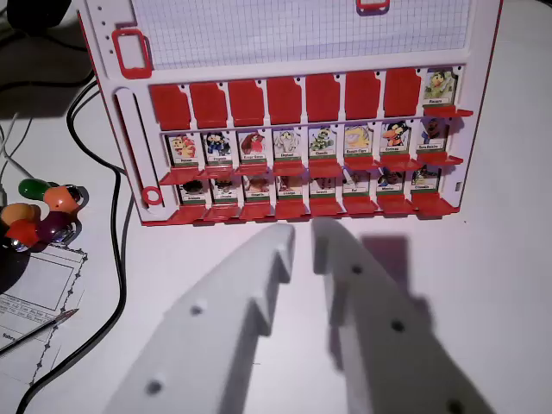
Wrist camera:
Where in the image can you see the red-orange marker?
No red-orange marker in this image

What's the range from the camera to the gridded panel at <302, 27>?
22.3 centimeters

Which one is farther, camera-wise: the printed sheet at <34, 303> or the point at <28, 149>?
The point at <28, 149>

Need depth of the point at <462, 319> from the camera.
25.7 centimeters

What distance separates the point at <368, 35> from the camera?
22.5 centimeters

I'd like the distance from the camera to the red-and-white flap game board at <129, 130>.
25.8 centimeters

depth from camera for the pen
27.5 centimeters

